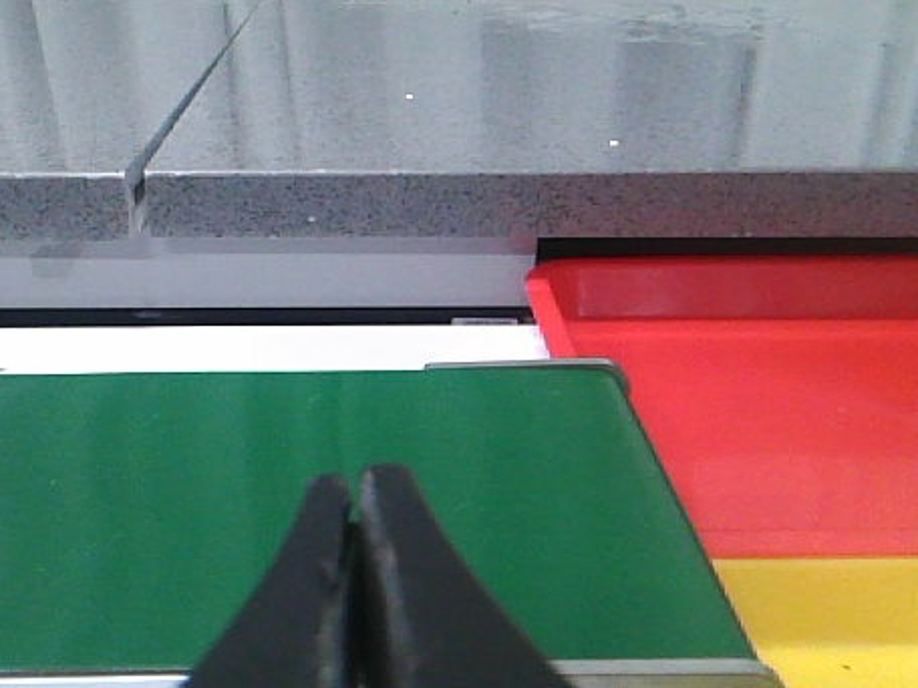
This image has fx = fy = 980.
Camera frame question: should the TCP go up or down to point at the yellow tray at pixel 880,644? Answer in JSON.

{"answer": "down"}

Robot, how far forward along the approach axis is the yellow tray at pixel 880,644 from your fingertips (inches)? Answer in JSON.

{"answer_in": 6.6}

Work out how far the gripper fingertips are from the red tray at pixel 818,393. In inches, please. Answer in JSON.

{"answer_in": 17.0}

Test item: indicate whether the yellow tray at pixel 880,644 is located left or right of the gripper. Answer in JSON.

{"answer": "right"}

